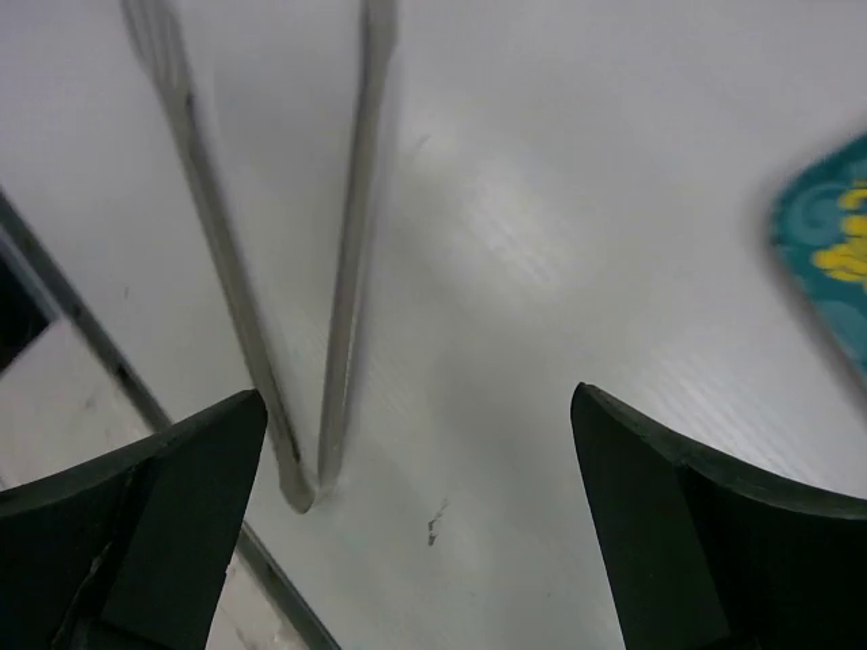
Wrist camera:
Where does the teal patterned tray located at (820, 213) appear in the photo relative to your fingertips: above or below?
above
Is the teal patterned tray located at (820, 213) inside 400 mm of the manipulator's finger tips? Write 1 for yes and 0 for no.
1
